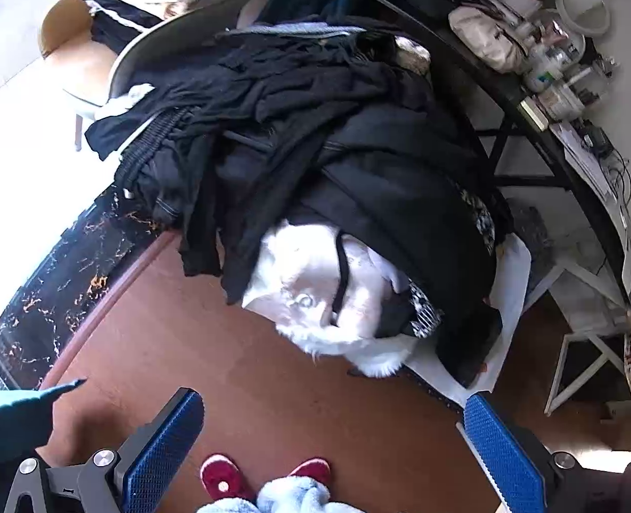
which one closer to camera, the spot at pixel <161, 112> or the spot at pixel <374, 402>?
The spot at pixel <161, 112>.

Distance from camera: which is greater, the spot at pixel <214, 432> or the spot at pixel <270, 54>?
The spot at pixel <214, 432>.

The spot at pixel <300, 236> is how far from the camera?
15.2 inches.

